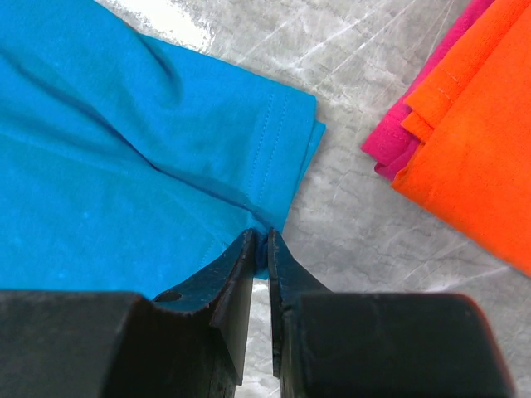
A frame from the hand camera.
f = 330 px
Input: Should the gripper move right or left so that it ends up closer to the pink cloth located at (x=390, y=144)?
Output: right
Input: Seen from the wrist camera, is moving the pink cloth located at (x=390, y=144) toward the teal cloth located at (x=148, y=149) a move to the right or to the left?
Output: left
Input: Determine whether a 0.02 metres forward translation of the gripper moves the fingertips beyond the point level with the pink cloth located at (x=390, y=144). Write 1 for yes and 0 for no.
Output: 0
Input: Suppose the gripper extends 0.021 metres forward. Do the fingertips end up short of the point level with the teal cloth located at (x=148, y=149)? Write 1 for yes and 0 for no.
Output: 1
